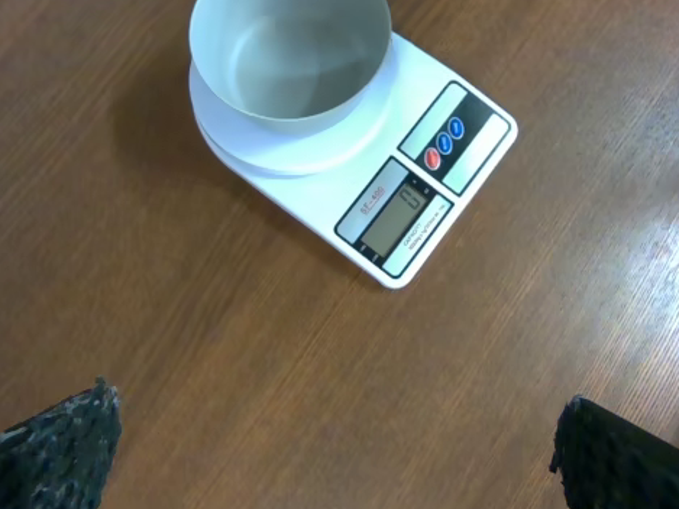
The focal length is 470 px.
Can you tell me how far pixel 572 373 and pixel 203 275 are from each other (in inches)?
10.42

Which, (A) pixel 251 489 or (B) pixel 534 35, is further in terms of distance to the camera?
(B) pixel 534 35

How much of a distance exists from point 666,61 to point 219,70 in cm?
33.7

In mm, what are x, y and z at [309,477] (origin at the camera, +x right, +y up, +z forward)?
(-20, -147, 308)

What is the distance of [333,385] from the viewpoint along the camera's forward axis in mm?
319

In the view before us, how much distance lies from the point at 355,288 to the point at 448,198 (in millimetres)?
90

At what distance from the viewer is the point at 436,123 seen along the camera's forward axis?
331 mm

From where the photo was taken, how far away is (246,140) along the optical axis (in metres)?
0.314

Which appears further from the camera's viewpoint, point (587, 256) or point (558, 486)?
point (587, 256)

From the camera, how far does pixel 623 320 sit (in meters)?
0.320

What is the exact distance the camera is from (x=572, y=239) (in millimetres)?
333

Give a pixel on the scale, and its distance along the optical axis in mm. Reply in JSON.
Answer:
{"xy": [420, 197], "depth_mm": 324}

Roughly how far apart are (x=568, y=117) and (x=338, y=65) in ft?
0.586

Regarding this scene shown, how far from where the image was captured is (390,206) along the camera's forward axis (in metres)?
0.322

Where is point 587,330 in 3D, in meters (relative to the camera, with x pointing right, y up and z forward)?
(0.171, -0.052, 0.320)

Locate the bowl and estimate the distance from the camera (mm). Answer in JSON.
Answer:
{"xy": [290, 65], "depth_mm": 320}

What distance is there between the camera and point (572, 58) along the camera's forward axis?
36.0cm

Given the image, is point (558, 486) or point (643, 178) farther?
point (643, 178)

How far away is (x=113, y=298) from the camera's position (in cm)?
33.7
